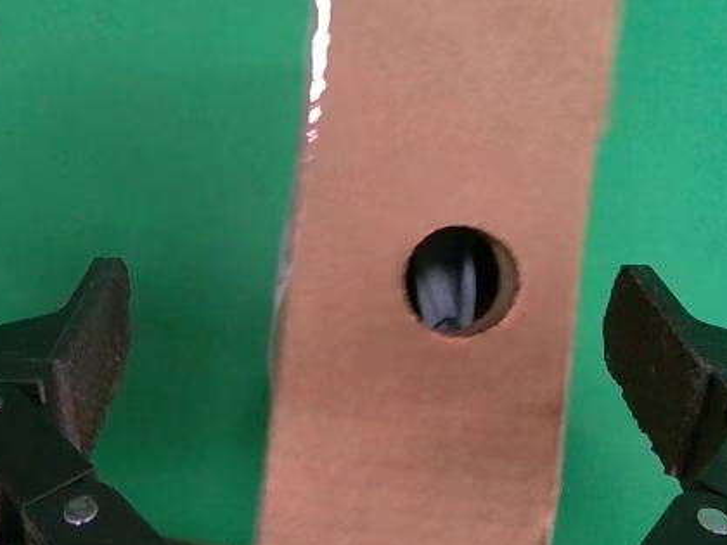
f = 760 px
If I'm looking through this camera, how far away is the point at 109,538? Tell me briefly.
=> Estimated at 7.9 cm.
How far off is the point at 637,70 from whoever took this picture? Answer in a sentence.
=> I'd say 39.0 cm.
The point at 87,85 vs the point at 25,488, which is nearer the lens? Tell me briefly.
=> The point at 25,488, it seems.
